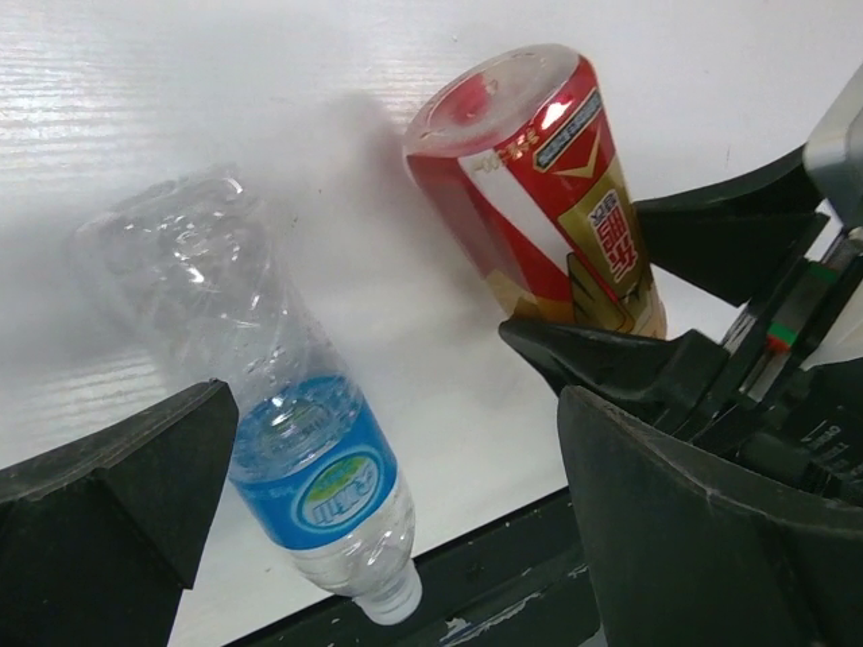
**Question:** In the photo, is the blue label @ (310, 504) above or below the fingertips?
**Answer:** below

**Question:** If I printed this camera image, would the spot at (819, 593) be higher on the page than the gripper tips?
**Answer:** no

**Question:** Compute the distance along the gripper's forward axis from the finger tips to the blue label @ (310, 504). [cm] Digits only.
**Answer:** 0.5

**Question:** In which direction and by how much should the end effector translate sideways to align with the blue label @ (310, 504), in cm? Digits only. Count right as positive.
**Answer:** -3.3

